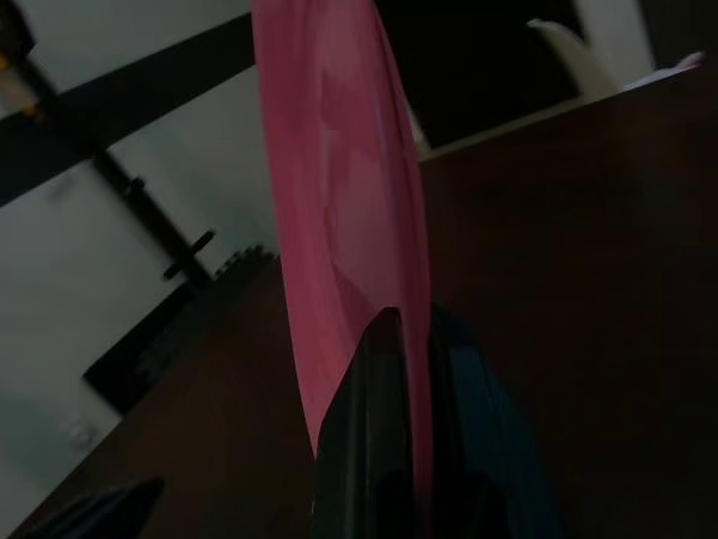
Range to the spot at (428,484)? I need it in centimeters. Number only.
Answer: 6.8
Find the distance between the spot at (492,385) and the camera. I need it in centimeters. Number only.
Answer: 7.6
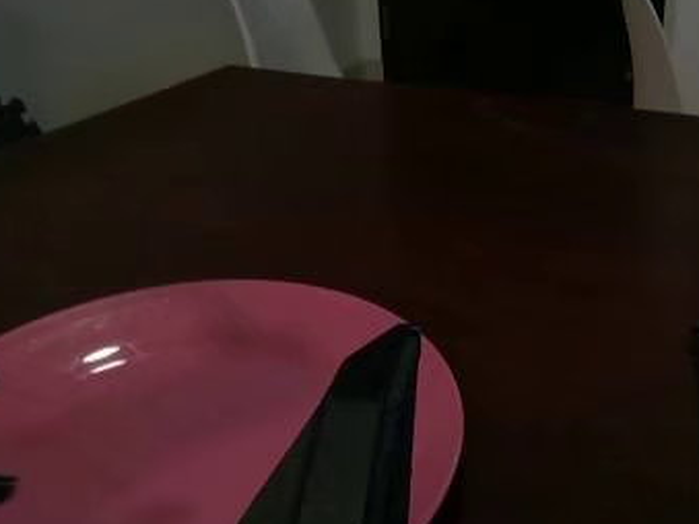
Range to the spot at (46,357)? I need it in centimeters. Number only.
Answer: 37.6
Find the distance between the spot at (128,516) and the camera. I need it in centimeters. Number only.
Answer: 29.1
